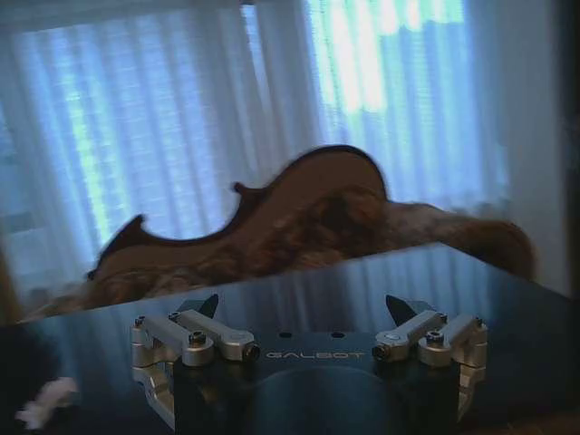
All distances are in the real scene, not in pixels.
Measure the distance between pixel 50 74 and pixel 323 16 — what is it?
1846 millimetres

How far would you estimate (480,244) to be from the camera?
110.5cm

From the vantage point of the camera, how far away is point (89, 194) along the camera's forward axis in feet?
7.858

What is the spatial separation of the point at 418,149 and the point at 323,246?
4.435 ft

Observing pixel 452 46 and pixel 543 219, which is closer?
pixel 543 219

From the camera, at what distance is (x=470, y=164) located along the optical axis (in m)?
2.604

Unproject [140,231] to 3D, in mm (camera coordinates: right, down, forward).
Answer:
(-767, 62, 1877)

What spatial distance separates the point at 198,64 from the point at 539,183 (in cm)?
216.0

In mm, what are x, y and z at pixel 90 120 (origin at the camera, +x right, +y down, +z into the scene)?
(-1297, -666, 2349)

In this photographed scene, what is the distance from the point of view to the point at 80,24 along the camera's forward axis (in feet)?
7.446

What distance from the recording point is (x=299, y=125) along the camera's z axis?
97.62 inches

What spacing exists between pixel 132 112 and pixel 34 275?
1.330 meters

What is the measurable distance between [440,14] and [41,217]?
122.33 inches

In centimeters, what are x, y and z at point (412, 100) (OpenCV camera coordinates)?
(91.1, -85.4, 251.5)

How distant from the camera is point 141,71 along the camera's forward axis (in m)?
2.336

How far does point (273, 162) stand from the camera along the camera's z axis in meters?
2.490

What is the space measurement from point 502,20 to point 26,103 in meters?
2.914

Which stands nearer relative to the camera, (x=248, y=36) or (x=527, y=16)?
(x=527, y=16)

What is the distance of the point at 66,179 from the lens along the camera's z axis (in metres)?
2.387

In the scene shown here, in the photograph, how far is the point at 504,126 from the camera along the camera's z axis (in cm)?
203.2
